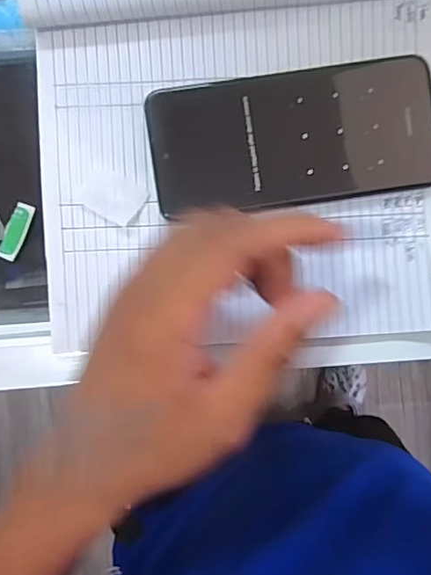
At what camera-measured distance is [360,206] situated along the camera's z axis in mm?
303

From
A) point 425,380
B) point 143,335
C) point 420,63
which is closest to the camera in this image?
point 143,335

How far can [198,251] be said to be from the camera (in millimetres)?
190

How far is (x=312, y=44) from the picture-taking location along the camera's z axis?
0.997ft

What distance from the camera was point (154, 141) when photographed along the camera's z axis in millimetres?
301

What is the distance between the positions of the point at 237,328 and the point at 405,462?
0.833ft

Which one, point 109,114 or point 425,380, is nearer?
point 109,114

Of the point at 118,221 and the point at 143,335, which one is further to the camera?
the point at 118,221

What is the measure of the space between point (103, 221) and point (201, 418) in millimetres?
154

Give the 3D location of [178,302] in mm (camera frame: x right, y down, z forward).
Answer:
(-13, 5, 190)

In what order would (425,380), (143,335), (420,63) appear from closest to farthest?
(143,335) → (420,63) → (425,380)

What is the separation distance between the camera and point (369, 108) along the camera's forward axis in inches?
11.60

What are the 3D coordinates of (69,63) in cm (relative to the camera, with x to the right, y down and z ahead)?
(-8.3, -13.0, 31.1)

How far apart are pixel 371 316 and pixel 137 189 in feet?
0.509

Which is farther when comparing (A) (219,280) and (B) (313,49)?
(B) (313,49)

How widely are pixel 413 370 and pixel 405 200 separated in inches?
46.12

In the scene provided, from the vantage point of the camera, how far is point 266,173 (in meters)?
0.296

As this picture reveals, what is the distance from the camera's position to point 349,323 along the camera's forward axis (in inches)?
11.73

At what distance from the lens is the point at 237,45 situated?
1.007 ft

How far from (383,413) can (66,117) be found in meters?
1.263

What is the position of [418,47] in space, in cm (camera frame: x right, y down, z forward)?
(12.0, -14.1, 30.0)

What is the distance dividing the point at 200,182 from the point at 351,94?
100 mm

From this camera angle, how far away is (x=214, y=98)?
0.297m
